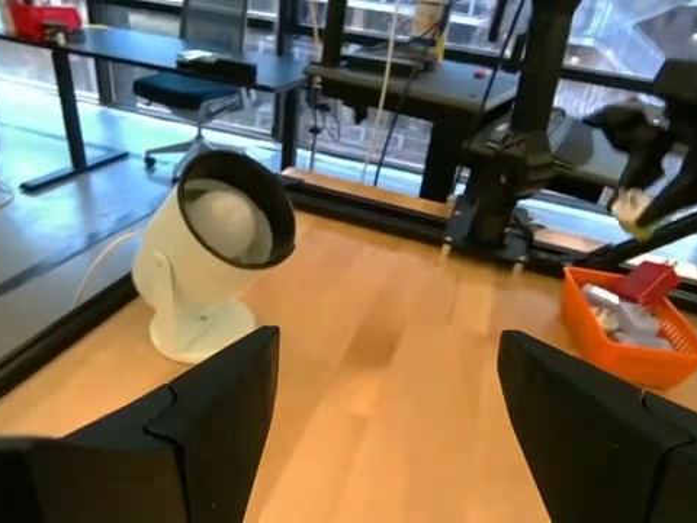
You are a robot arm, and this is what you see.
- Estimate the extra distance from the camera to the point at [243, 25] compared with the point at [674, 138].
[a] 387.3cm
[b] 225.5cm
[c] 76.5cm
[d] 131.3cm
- [b]
